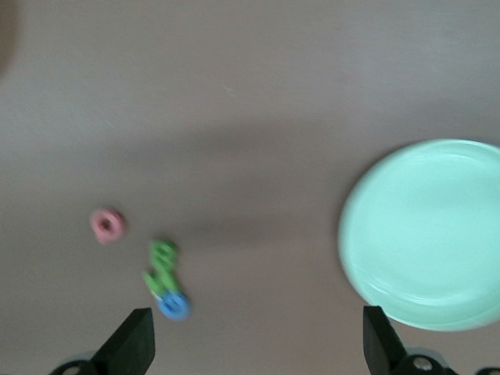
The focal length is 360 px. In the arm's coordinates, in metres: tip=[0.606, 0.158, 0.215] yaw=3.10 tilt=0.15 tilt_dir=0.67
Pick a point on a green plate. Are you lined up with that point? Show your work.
Green plate: pixel (450, 234)
Spot straight below the gripper: (292, 197)
Gap right in the image ≈ 0.164 m
Gap up in the image ≈ -0.038 m
Image right, in the arm's axes = (cos(yaw), sin(yaw)) = (cos(3.10), sin(3.10)) = (-0.999, 0.042)
Image up, in the arm's axes = (-sin(yaw), cos(yaw)) = (-0.042, -0.999)
Move = gap right × image right + gap up × image up = 0.164 × (-0.999, 0.042) + (-0.038) × (-0.042, -0.999) = (-0.162, 0.045) m
New position = tip + move = (0.606, 0.158) + (-0.162, 0.045) = (0.444, 0.203) m
Distance to move = √((-0.162)² + 0.045²) = 0.168 m
Lined up (within 0.02 m)? 0.168 ≥ 0.02, so no
